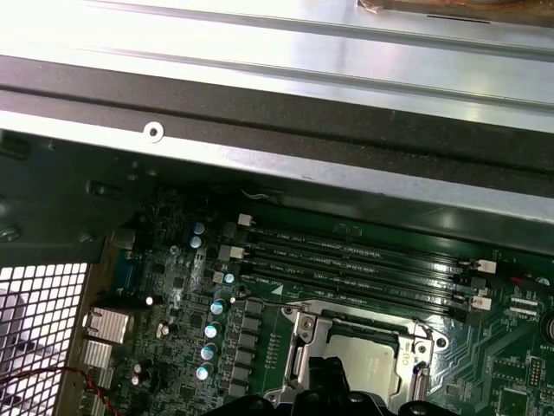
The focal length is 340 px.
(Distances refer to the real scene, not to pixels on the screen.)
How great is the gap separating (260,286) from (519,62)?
226 millimetres

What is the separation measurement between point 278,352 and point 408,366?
7.7 cm

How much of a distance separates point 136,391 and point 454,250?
0.217m

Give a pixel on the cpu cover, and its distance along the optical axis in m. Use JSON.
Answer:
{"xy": [305, 341], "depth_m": 0.206}

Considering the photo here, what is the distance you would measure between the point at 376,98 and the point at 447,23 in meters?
0.071

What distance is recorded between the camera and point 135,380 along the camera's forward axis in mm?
215

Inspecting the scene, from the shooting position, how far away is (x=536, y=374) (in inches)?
7.82

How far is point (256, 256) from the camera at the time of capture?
0.217 m

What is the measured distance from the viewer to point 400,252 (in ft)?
0.686

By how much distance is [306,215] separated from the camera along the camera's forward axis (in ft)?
0.711

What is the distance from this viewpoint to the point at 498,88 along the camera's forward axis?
0.746 feet

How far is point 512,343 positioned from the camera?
20.1 cm

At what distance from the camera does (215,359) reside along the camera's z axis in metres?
0.214

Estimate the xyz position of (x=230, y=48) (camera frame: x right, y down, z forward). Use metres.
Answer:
(-0.034, -0.118, 0.245)

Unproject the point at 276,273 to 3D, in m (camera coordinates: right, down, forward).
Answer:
(-0.001, 0.038, 0.215)
